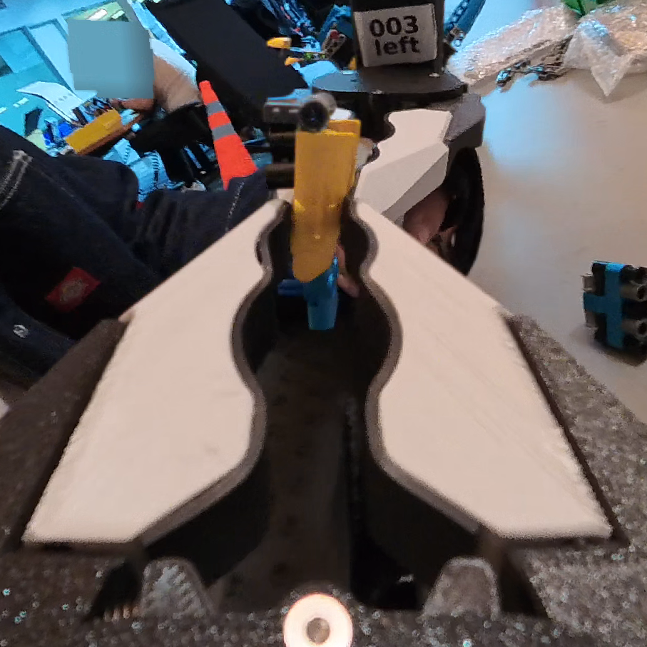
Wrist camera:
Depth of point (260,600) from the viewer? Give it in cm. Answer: 24.0 cm.
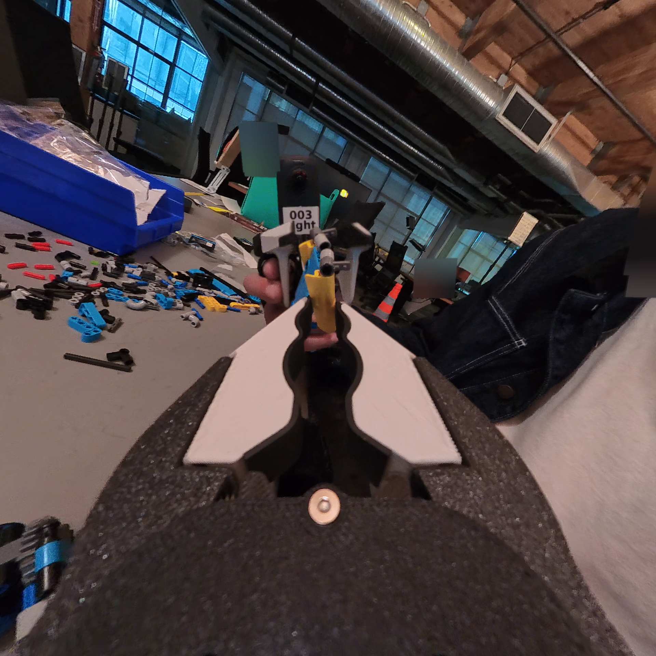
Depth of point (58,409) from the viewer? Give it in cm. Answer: 19.2 cm.
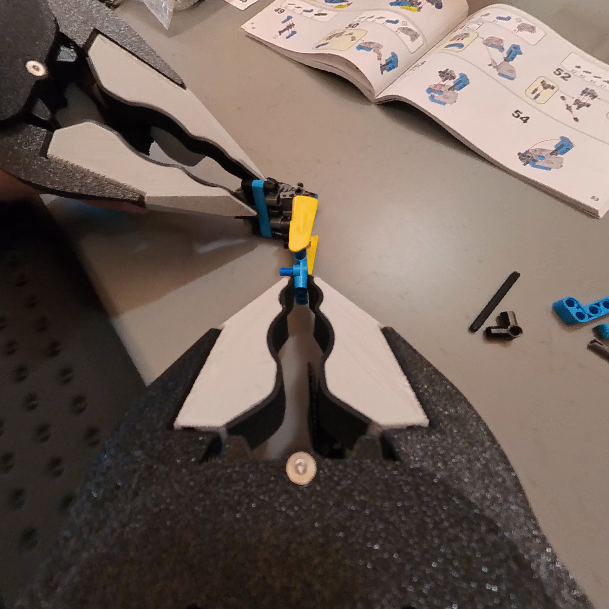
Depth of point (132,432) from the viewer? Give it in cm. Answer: 6.2 cm.
